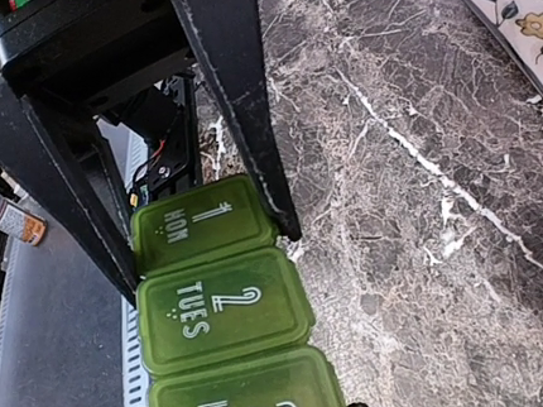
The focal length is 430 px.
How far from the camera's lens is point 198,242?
0.116m

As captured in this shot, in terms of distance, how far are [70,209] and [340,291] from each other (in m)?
0.230

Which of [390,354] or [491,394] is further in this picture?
[390,354]

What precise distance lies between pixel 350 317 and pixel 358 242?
57 mm

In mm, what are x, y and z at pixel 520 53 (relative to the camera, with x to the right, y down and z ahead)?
(188, -112, 276)

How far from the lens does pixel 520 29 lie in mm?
289

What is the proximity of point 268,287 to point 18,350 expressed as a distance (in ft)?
2.010

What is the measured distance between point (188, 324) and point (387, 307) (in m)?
0.206

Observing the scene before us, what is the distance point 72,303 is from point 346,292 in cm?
37.4

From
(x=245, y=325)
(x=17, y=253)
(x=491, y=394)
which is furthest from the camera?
(x=17, y=253)

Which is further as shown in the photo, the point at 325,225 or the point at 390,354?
the point at 325,225

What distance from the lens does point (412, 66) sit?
360 mm

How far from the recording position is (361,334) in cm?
27.7

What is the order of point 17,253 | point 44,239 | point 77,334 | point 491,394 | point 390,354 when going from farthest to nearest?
point 17,253 > point 44,239 > point 77,334 > point 390,354 > point 491,394

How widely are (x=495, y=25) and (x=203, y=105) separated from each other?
0.358 meters

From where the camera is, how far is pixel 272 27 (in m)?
0.535

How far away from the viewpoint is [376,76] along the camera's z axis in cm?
38.0

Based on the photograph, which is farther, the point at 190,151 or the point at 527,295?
the point at 190,151

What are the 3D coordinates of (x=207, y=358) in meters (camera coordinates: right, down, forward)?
(-0.014, 0.035, 0.092)

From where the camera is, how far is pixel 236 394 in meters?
0.084

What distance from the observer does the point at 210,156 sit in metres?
0.473

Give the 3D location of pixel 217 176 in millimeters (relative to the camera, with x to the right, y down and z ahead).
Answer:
(-56, -28, 447)

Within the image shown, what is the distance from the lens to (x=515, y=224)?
247 millimetres
